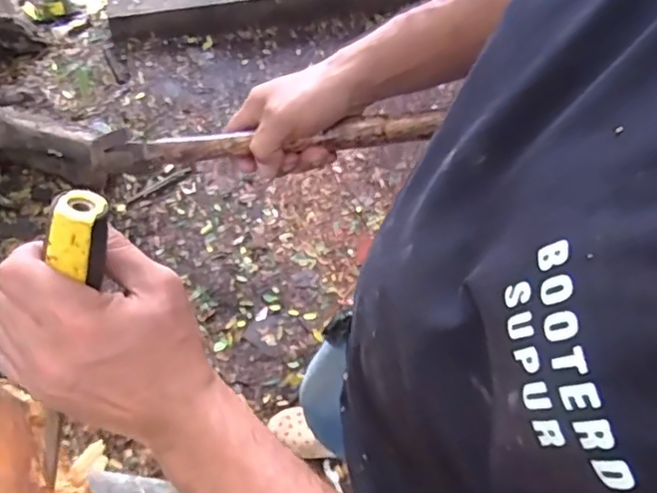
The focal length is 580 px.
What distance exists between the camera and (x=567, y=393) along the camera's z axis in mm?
223

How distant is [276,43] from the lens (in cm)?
215.4

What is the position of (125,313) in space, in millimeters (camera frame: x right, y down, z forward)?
(-107, 35, 298)

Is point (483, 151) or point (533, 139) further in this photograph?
point (483, 151)

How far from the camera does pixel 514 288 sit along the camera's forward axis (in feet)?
0.834

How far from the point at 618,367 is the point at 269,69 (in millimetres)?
2056

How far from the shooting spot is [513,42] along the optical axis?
0.990ft

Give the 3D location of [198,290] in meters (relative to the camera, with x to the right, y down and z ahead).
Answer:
(-0.354, 0.121, 1.561)

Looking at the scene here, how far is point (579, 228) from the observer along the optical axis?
0.749 ft

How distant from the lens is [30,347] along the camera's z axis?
0.944ft

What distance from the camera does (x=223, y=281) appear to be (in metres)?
1.584

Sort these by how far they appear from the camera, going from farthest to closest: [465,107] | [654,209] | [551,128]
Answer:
1. [465,107]
2. [551,128]
3. [654,209]

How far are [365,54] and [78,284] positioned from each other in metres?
0.295

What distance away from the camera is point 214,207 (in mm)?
1727

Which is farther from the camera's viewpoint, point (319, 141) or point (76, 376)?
point (319, 141)

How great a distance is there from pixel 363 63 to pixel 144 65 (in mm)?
1745

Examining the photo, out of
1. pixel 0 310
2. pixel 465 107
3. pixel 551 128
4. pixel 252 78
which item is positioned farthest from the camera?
pixel 252 78

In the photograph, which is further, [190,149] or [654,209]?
[190,149]

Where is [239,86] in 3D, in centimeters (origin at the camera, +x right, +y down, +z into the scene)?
(-31.7, -56.9, 203.6)

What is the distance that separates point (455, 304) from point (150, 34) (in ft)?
6.673

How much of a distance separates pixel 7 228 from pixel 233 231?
0.658 meters

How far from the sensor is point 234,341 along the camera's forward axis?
1510mm

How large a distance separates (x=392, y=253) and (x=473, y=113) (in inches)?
3.73
